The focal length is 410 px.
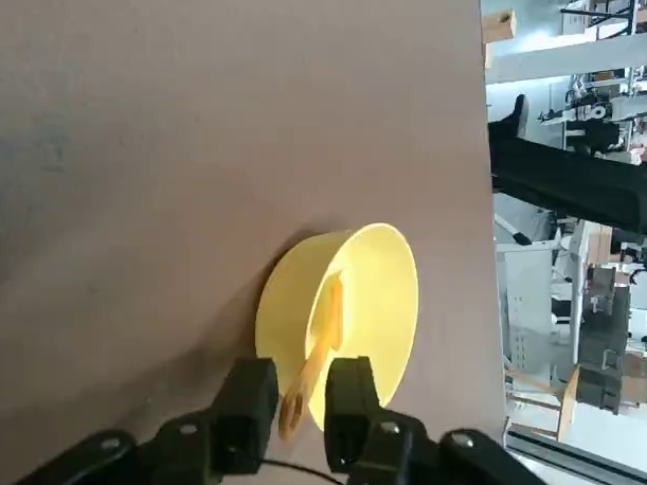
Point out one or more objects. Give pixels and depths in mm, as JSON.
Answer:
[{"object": "yellow cup", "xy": [365, 299], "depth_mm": 274}, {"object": "orange spatula", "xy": [327, 321], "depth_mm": 242}]

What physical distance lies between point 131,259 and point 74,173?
0.124ft

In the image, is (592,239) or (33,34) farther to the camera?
(592,239)

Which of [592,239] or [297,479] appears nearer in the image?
[297,479]

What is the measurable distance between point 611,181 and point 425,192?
46.6cm

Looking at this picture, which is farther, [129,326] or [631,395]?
[631,395]

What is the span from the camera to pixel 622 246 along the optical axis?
202.2 centimetres

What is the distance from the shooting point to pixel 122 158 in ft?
0.51

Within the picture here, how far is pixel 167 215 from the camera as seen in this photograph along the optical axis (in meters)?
0.17

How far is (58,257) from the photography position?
0.14 m

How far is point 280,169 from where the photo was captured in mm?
222

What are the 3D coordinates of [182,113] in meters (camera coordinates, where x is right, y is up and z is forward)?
(-0.059, 0.054, 0.173)

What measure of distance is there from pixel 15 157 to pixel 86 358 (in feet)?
0.24

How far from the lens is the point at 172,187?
0.17 m

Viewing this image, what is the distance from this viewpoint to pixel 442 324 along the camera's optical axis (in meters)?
0.44

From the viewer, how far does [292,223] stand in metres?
0.23

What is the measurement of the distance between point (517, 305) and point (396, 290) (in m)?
2.47

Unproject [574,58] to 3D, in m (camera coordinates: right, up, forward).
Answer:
(0.981, 0.719, 1.579)
